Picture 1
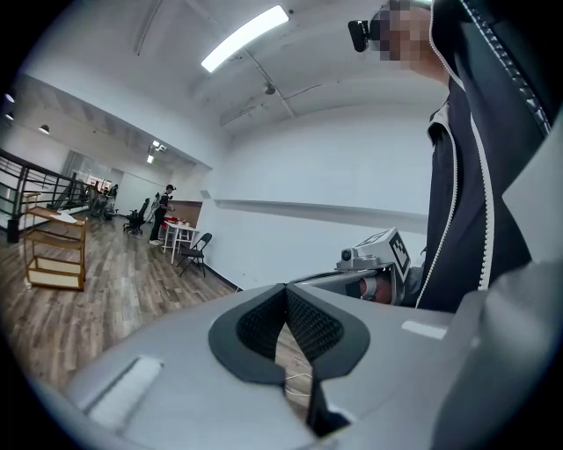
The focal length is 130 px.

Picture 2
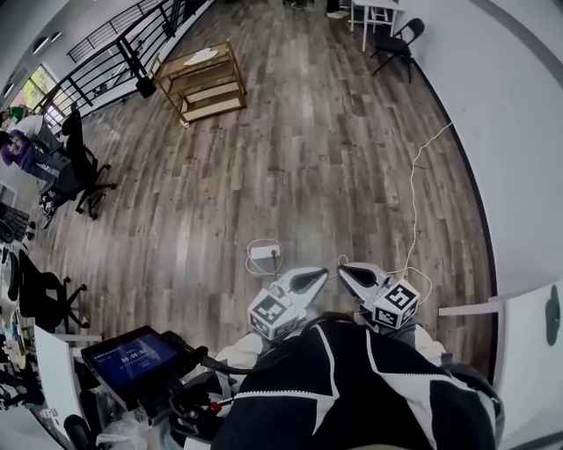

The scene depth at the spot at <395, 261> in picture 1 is 0.13 metres.
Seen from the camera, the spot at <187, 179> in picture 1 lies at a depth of 3.90 metres.
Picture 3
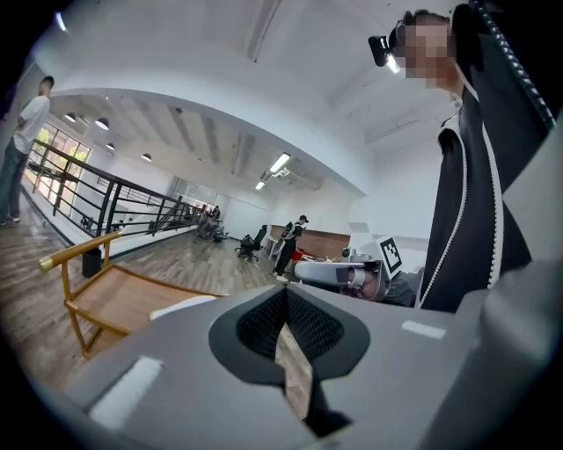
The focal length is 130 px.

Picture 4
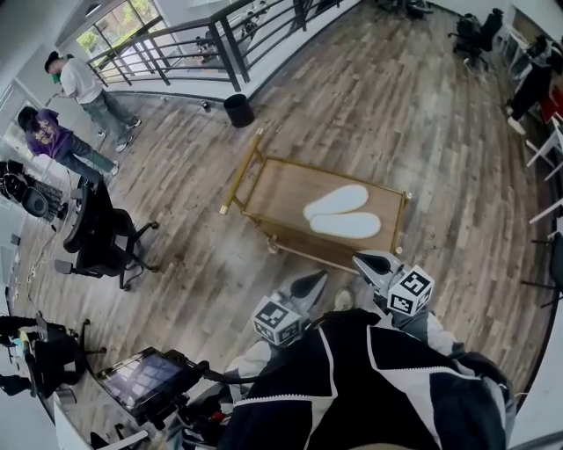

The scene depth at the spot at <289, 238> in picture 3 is 3.05 metres.
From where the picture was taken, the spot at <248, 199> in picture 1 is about 2.07 metres away.
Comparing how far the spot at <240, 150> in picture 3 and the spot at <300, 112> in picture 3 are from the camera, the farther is the spot at <240, 150> in picture 3.
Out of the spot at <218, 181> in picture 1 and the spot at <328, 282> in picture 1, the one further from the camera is the spot at <218, 181> in picture 1.
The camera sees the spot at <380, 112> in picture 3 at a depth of 1.49 metres.
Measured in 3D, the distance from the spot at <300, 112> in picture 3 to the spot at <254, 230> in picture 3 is 5.13 metres.
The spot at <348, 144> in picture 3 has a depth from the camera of 1.94 metres.
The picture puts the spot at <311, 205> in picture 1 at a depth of 1.62 metres.
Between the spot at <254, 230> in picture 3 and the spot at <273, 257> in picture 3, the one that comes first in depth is the spot at <273, 257> in picture 3.
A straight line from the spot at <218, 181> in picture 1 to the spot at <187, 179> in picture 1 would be 2.34 metres long.
